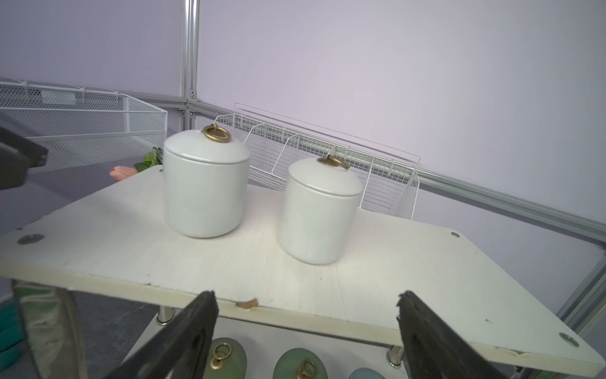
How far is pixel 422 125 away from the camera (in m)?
0.511

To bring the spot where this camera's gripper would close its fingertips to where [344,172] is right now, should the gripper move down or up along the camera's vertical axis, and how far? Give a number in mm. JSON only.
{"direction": "up", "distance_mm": 61}

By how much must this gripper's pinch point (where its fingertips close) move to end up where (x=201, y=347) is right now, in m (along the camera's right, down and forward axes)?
(-0.042, 0.010, -0.010)

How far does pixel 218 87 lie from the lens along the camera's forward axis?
26.55 inches

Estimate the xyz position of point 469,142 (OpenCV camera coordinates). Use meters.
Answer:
(0.378, -0.089, 0.487)

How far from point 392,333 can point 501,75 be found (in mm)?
545

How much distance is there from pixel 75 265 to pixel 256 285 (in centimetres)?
12.9

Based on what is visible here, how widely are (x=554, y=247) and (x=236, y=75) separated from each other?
2.976ft

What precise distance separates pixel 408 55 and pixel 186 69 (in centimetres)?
63.8

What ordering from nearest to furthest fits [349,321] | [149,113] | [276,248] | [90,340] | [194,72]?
[349,321] → [276,248] → [90,340] → [149,113] → [194,72]

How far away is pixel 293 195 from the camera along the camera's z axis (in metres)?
0.191

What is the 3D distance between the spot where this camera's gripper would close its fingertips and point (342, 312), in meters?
0.089

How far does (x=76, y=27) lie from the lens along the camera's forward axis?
0.449 m

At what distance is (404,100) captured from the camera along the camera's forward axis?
1.678 feet

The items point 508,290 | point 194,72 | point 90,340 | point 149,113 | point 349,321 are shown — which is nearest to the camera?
point 349,321

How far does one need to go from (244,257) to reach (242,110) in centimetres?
56.2

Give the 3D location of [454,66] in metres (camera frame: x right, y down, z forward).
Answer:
(0.328, -0.241, 0.465)

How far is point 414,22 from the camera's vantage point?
46.8cm

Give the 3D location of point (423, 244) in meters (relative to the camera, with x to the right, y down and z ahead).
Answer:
(0.166, 0.078, 0.295)

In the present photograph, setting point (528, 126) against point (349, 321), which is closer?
point (349, 321)

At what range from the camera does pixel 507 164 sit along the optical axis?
18.56 inches

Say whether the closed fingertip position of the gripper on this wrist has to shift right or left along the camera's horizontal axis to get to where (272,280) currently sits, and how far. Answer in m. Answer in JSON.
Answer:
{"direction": "left", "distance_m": 0.028}

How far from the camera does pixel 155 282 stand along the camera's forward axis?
15.4cm

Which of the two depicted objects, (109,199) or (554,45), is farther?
(554,45)

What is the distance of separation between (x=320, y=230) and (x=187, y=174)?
0.394 ft

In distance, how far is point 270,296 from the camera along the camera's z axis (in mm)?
166

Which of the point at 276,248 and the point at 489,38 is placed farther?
the point at 489,38
